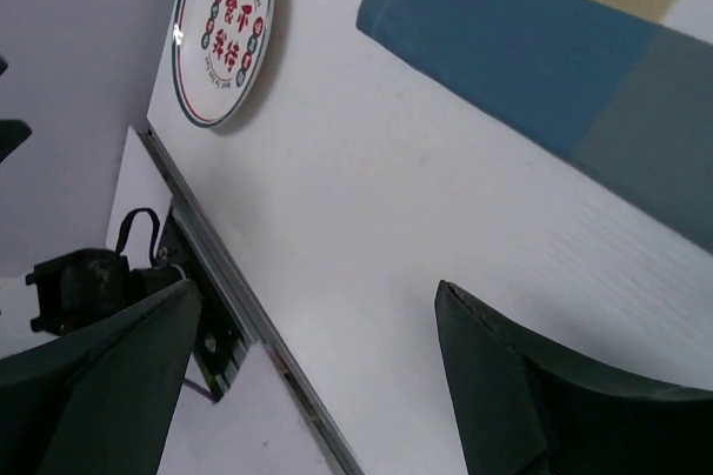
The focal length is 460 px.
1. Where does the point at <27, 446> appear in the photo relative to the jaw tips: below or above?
below
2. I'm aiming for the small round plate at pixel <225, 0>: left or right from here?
left
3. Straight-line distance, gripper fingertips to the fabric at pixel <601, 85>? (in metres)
0.165 metres
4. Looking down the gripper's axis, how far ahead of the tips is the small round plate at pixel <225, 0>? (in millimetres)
407 millimetres
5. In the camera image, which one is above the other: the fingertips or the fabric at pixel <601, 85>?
the fabric at pixel <601, 85>
